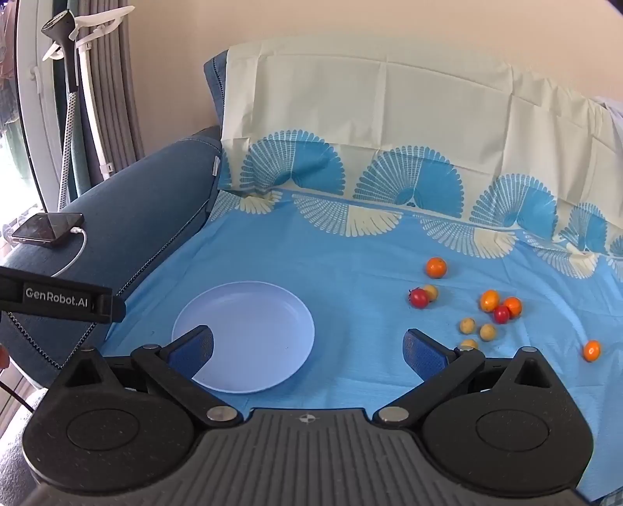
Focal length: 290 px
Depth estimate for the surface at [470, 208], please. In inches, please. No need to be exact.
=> about 25in
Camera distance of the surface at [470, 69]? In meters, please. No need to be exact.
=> about 0.48m
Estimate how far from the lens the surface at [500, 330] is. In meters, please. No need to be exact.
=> about 0.39m
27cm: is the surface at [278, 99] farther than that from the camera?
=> yes
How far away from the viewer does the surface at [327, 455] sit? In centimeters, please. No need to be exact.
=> about 5cm
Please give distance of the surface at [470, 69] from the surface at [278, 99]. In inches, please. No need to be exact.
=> about 18in
